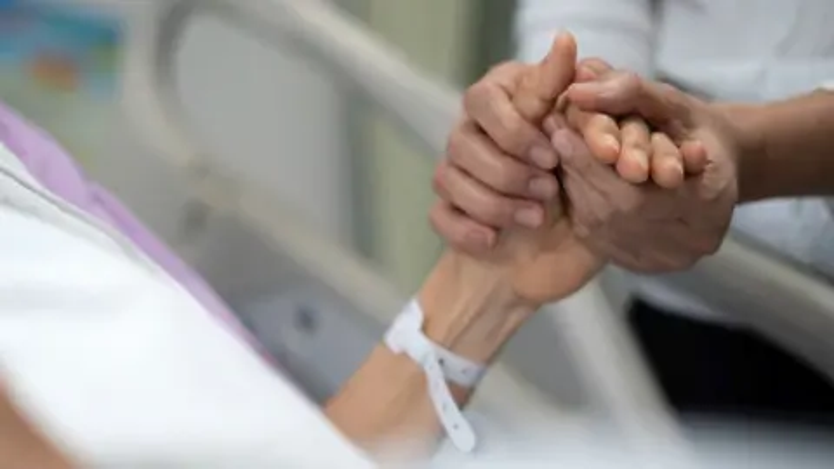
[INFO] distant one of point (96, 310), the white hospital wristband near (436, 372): the white hospital wristband near (436, 372)
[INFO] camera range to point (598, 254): 4.3 ft
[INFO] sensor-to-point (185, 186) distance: 5.3 ft
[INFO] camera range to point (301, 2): 5.0 ft
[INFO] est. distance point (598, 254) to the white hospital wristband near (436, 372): 0.4 ft
